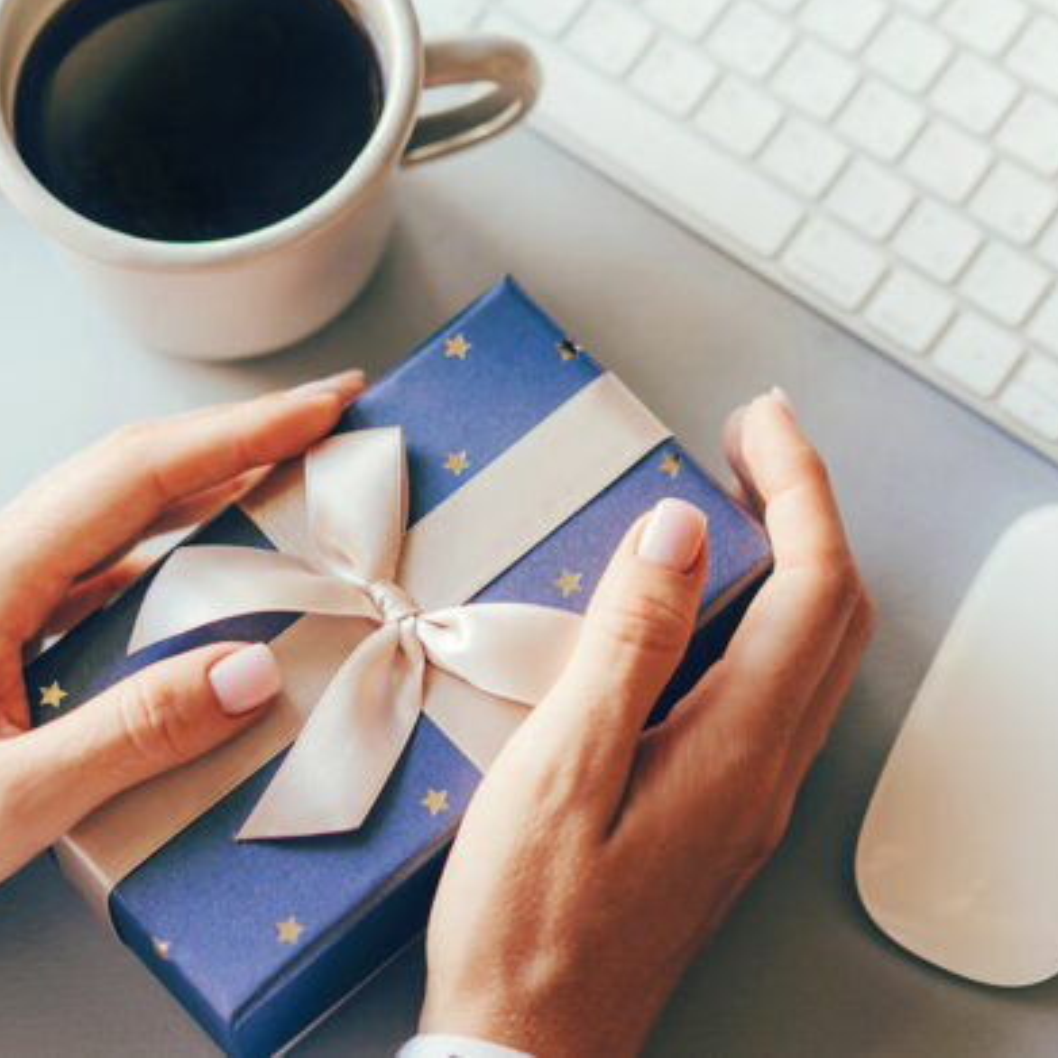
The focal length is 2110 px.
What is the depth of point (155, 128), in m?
0.46
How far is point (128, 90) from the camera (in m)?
0.46
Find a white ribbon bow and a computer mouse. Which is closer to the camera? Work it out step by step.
White ribbon bow: pixel (380, 661), depth: about 42.9 cm
Computer mouse: pixel (1040, 745), depth: about 48.3 cm
Compare the depths: 42.9 < 48.3
Closer to the camera: white ribbon bow
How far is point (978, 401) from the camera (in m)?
0.51
